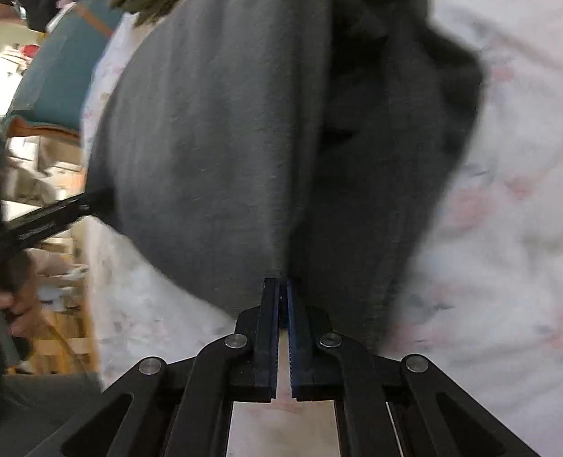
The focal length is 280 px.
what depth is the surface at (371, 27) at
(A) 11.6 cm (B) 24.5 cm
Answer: (A)
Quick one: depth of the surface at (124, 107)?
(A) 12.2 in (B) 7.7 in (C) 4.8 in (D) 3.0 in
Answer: (B)
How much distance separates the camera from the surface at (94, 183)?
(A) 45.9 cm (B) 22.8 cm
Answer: (B)
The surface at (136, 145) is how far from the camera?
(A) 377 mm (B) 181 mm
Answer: (B)
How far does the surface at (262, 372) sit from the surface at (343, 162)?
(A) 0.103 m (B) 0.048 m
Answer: (A)
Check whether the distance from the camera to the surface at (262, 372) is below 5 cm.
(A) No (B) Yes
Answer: (A)
